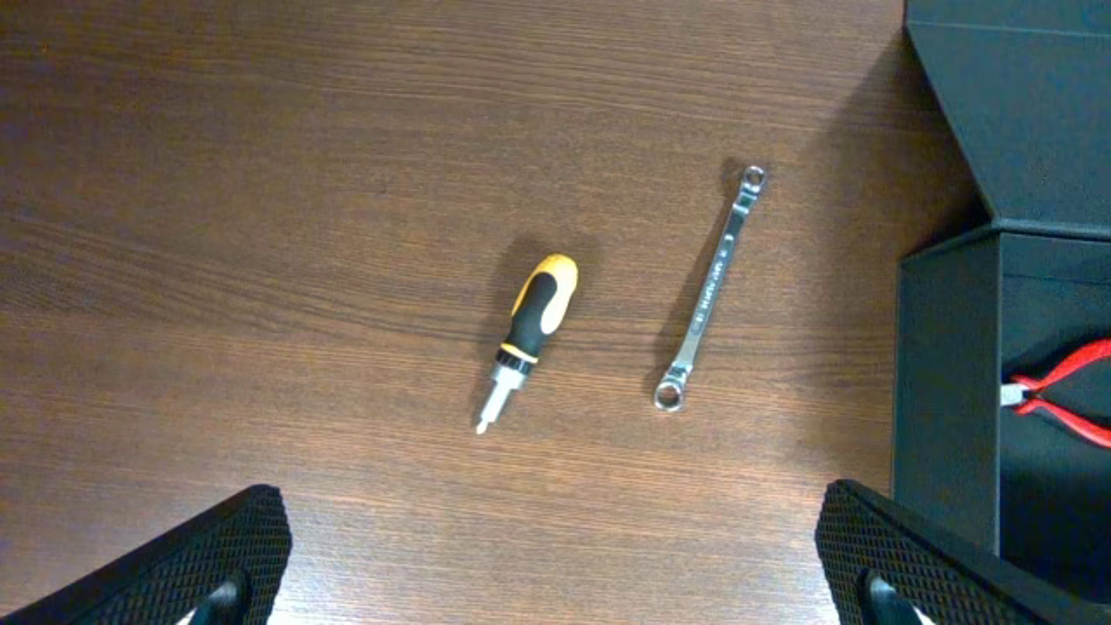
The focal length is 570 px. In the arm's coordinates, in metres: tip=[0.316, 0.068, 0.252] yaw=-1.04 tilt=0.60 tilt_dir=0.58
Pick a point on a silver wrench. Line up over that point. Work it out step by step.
Silver wrench: at (669, 393)
Where the gripper would land: (567, 425)
Gap right in the picture ≈ 0.064 m
Gap up in the picture ≈ 0.020 m
Picture right, in the arm's axes = (cos(yaw), sin(yaw)) = (cos(-1.04), sin(-1.04)) = (0.506, -0.862)
Picture up, in the arm's axes = (-sin(yaw), cos(yaw)) = (0.862, 0.506)
Move = gap right × picture right + gap up × picture up = 0.064 × (0.506, -0.862) + 0.020 × (0.862, 0.506) = (0.050, -0.045) m
Goal = tip + move = (0.316, 0.068) + (0.050, -0.045) = (0.366, 0.023) m
Length of the move = √(0.050² + (-0.045)²) = 0.067 m
Lined up before moving (within 0.02 m)? 0.067 ≥ 0.02, so no
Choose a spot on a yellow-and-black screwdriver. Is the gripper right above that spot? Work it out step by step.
Yellow-and-black screwdriver: at (539, 313)
Where the gripper would land: (567, 425)
Gap right in the picture ≈ -0.017 m
Gap up in the picture ≈ 0.066 m
Picture right, in the arm's axes = (cos(yaw), sin(yaw)) = (cos(-1.04), sin(-1.04)) = (0.506, -0.862)
Picture up, in the arm's axes = (-sin(yaw), cos(yaw)) = (0.862, 0.506)
Move = gap right × picture right + gap up × picture up = -0.017 × (0.506, -0.862) + 0.066 × (0.862, 0.506) = (0.048, 0.048) m
Goal = tip + move = (0.316, 0.068) + (0.048, 0.048) = (0.364, 0.116) m
Length of the move = √(0.048² + 0.048²) = 0.068 m
Lined up (within 0.02 m)? 0.068 ≥ 0.02, so no
